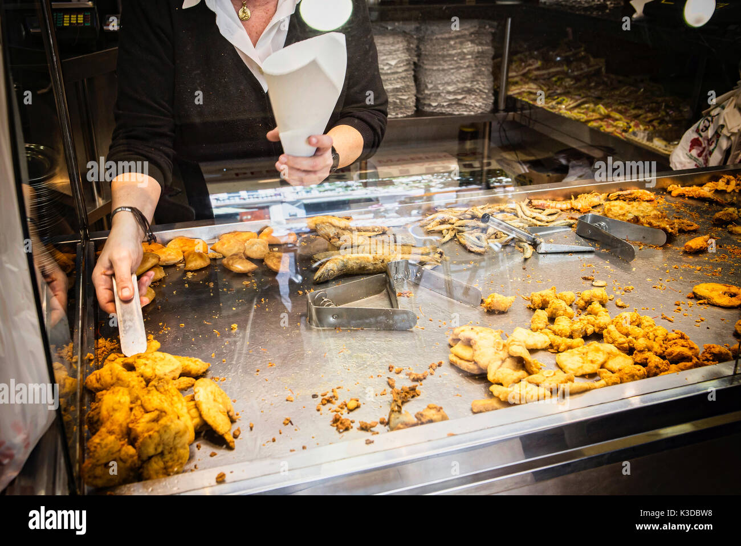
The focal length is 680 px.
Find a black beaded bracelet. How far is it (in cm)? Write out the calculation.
Pixel: (138, 221)
Endpoints: (118, 207), (156, 237)
Size in pixels = √((156 − 118)² + (237 − 207)²) = 48 px
Physical size ≈ 7.0 cm
Depth = focal length × physical size ÷ size in pixels = 680 × 7.0 ÷ 48 = 99.2 cm
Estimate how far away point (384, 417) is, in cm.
74.8
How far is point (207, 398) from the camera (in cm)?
73.9
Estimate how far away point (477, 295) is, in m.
0.96
